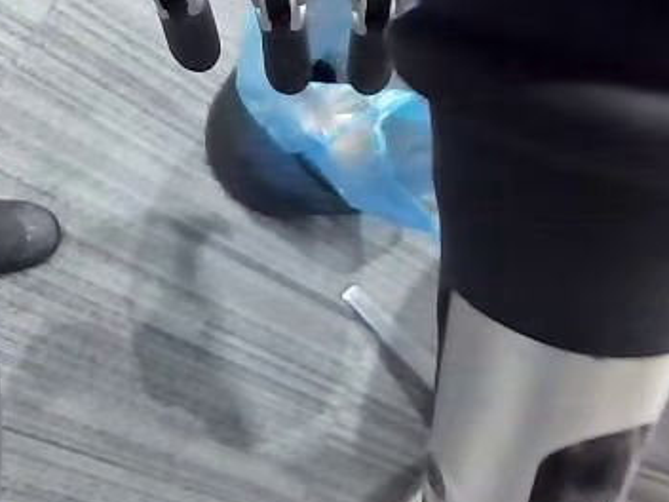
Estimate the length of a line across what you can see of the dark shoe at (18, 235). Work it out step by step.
True size ~ 6.0 cm
Endpoints: (7, 201), (28, 266)
Apparent size = sqrt((28 - 7)**2 + (266 - 201)**2) = 68 px
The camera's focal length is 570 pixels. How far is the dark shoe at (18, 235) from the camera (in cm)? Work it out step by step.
Depth = focal length * true size / apparent size = 570 * 6.0 / 68 = 50.3 cm
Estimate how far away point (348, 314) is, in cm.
67.3
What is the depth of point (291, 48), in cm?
18.5
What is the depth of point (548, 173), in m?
0.08
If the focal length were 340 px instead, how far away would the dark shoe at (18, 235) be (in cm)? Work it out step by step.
Depth = focal length * true size / apparent size = 340 * 6.0 / 68 = 30.0 cm
